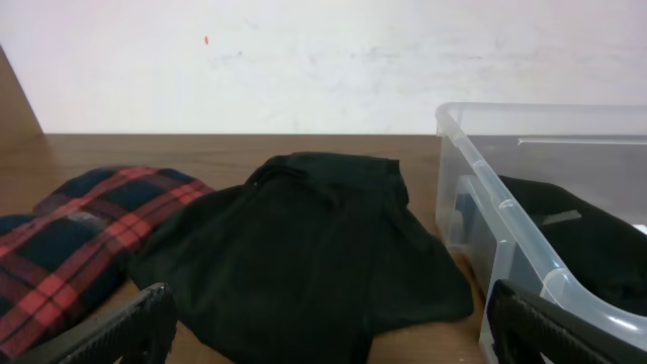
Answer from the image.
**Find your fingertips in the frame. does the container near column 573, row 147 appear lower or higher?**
In the frame, the container near column 573, row 147 appears higher than the fingertips.

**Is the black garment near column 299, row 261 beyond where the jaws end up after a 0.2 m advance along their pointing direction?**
Nope.

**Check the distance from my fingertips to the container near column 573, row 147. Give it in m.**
About 0.386 m from the container.

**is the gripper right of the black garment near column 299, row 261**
Yep.

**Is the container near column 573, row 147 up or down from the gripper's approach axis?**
In the gripper frame, pointing straight at the container near column 573, row 147 requires the gripper to move down.

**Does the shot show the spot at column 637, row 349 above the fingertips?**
Nope.

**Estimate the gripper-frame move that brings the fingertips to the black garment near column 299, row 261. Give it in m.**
Shift 0.021 m left, 0.108 m down and 0.148 m forward.

